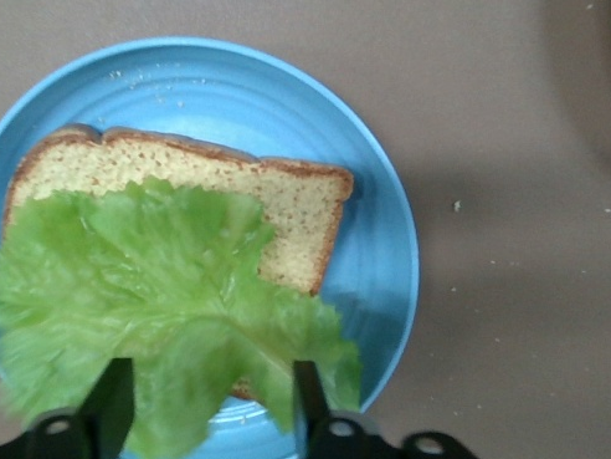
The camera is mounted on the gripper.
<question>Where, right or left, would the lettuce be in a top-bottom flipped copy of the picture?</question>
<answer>left</answer>
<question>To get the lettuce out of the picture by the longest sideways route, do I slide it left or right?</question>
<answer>right</answer>
